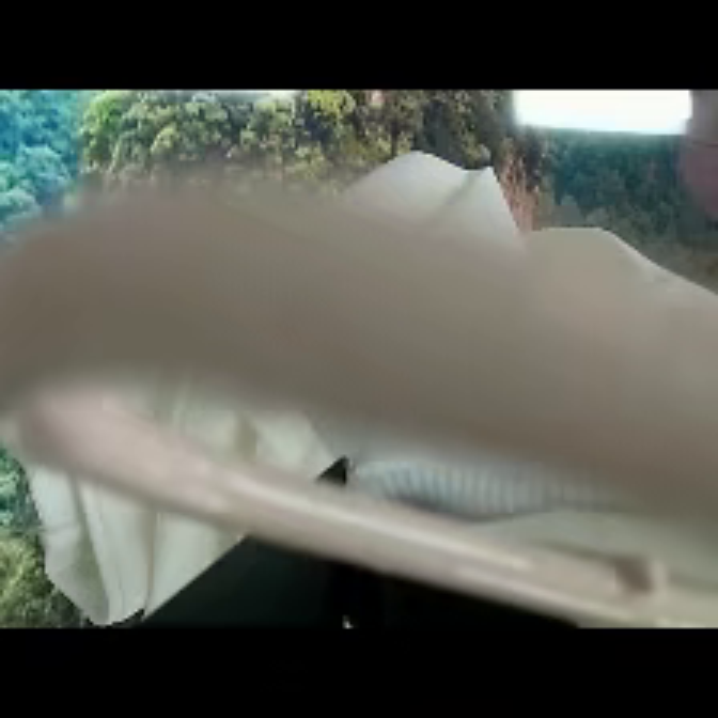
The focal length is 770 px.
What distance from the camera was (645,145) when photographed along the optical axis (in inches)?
18.18

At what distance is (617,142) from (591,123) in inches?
0.92

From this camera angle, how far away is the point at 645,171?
46.3 cm

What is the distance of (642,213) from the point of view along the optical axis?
0.464m

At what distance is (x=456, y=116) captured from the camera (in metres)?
0.389

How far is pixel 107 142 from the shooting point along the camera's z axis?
0.305m

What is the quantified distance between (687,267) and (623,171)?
0.082 m

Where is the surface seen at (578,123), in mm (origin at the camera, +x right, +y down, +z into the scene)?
(137, -140, 433)

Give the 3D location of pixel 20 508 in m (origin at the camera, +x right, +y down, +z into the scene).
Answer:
(-0.122, 0.053, 0.299)

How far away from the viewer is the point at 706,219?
493 mm

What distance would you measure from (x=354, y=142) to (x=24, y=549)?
0.749 feet

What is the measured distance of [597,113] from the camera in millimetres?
440

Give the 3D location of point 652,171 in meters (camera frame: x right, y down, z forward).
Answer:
(0.192, -0.121, 0.466)

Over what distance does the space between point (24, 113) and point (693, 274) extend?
401 millimetres

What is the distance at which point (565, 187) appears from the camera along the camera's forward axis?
0.430 m

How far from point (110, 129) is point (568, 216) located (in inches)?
10.06

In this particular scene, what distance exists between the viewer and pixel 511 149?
409mm

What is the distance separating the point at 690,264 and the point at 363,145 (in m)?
0.249
